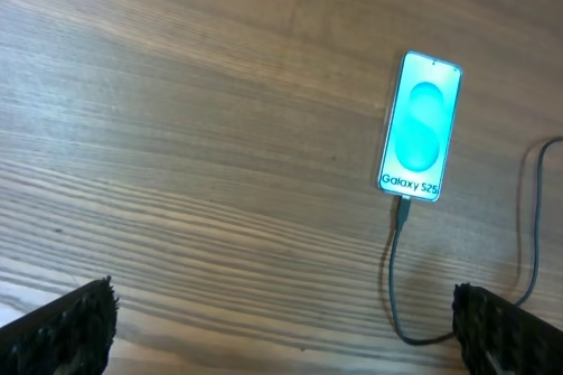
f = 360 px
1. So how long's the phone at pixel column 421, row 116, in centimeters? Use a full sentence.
The physical length of the phone at pixel column 421, row 116 comes to roughly 14.6 centimeters.
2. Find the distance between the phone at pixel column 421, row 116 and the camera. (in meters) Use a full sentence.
Seen from the camera, the phone at pixel column 421, row 116 lies at a depth of 0.376 meters.
